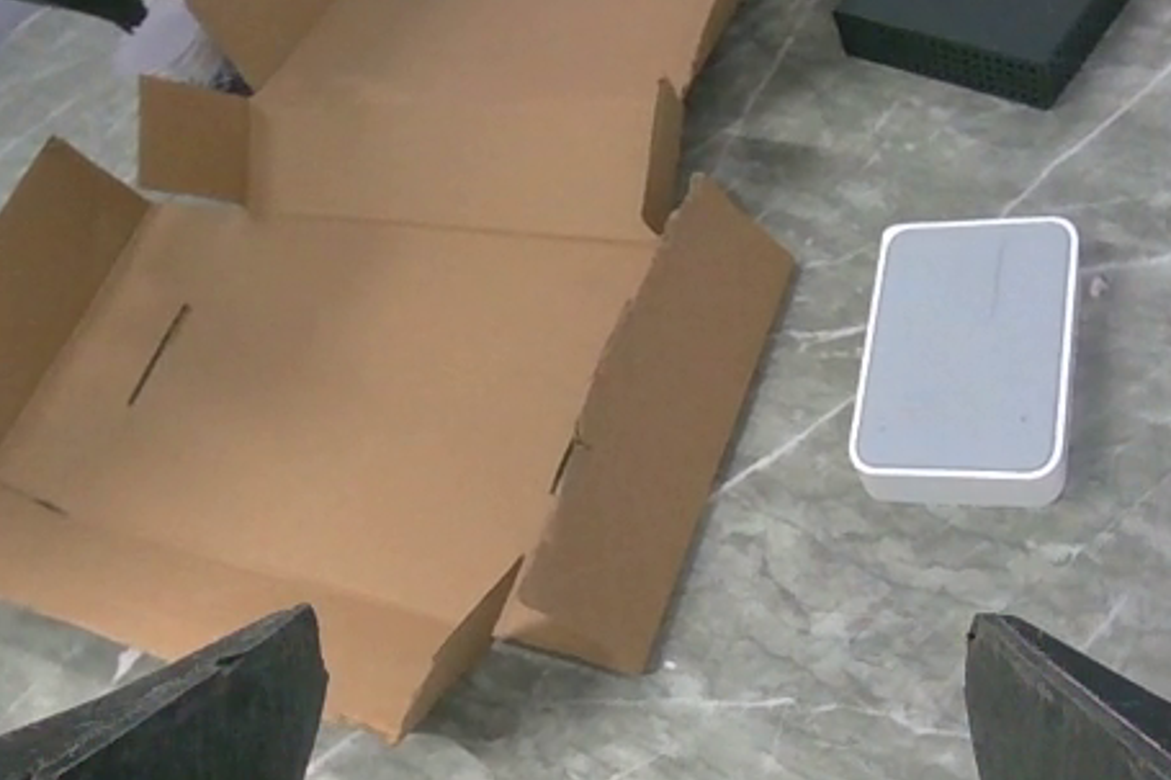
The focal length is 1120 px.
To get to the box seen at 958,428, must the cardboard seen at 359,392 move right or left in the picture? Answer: right
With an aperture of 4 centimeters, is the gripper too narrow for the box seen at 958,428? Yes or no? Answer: yes
